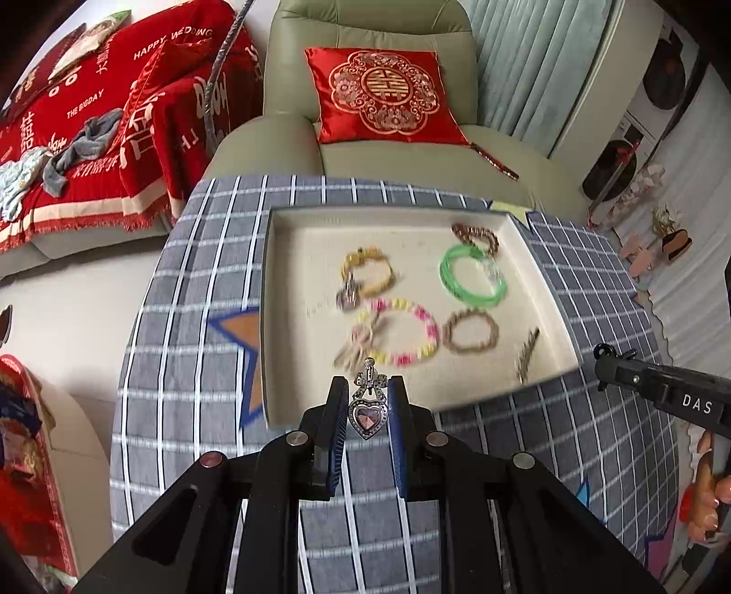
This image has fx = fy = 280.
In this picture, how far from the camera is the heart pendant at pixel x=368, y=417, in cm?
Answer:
12.5 cm, roughly.
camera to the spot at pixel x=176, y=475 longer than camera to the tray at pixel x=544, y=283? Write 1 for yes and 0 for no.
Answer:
0
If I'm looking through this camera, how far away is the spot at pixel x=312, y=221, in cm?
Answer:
Approximately 28.2 cm.
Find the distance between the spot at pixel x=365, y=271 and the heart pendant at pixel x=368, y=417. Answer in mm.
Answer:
Around 170 mm.
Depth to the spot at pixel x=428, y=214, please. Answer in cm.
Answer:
30.1 cm, roughly.
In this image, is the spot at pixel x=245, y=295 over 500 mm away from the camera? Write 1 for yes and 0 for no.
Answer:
0
